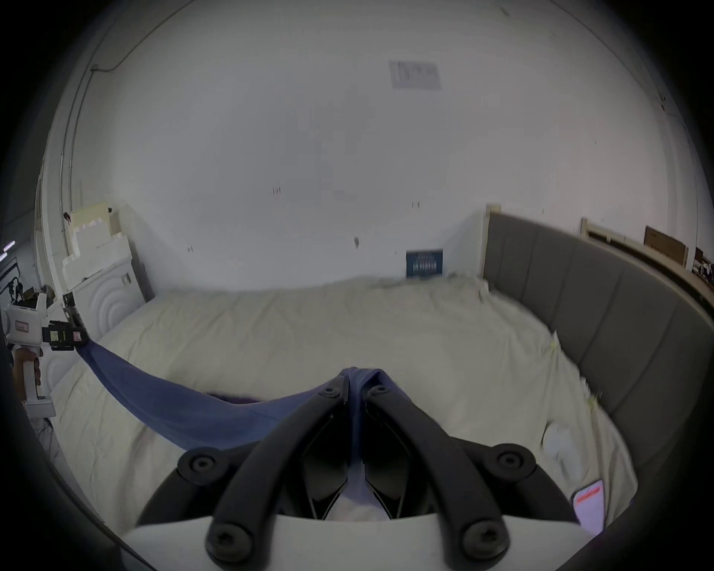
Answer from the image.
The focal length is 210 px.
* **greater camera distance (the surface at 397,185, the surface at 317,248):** The surface at 317,248
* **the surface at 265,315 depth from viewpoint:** 28.7 in
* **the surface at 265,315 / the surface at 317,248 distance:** 15.5 in
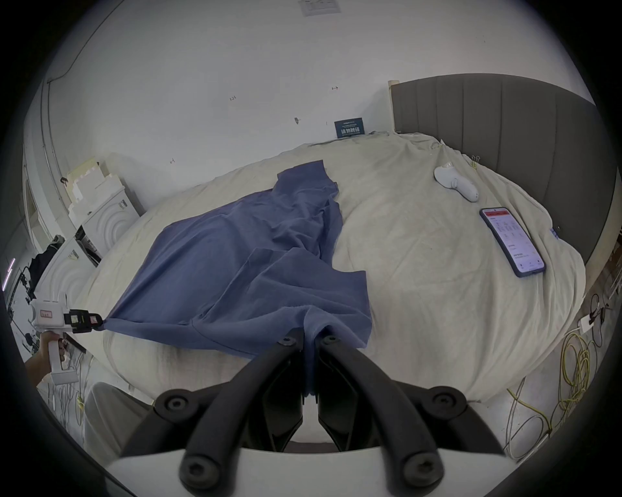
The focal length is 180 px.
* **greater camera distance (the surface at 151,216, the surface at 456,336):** The surface at 151,216
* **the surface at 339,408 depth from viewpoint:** 2.5 in
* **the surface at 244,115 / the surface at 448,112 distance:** 42.6 in
